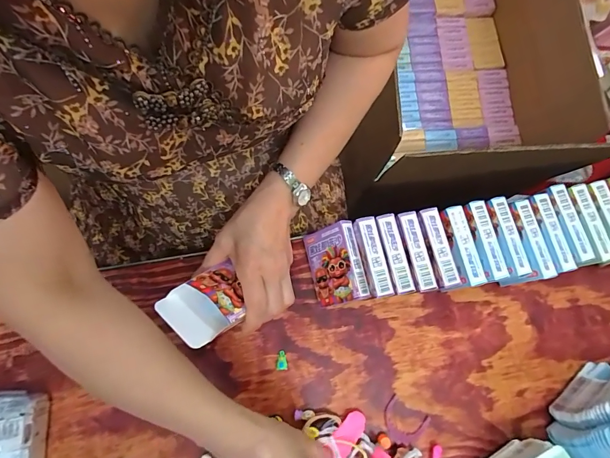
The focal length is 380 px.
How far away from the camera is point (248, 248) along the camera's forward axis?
377mm

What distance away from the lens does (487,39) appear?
0.825m

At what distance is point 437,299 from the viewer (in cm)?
47.6

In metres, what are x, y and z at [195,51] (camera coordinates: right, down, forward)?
(-0.068, -0.110, 0.234)

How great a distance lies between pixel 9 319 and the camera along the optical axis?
27.0cm

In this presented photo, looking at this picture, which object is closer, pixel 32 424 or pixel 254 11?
pixel 254 11

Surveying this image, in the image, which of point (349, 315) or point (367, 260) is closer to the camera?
point (367, 260)

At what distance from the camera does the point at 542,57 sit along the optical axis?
65.5 cm

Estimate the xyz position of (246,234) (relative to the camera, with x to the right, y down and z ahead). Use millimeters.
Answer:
(-59, 6, 381)

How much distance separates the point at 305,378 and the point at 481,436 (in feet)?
0.715

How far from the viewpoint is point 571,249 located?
428 millimetres

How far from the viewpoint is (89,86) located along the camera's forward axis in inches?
8.90

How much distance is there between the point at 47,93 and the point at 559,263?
494 mm

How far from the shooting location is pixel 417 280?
41.9cm

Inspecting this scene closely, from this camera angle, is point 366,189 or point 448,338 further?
point 366,189

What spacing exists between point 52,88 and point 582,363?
59.7 cm

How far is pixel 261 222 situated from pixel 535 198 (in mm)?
321

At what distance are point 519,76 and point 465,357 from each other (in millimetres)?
591

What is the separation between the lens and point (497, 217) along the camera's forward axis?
434mm

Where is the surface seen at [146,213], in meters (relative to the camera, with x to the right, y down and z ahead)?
(-0.194, -0.019, 0.464)

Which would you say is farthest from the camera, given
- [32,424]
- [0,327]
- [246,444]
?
[0,327]

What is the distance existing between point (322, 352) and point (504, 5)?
802 millimetres

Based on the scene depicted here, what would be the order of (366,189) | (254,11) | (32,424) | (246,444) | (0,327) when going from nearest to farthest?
(254,11) < (246,444) < (32,424) < (0,327) < (366,189)
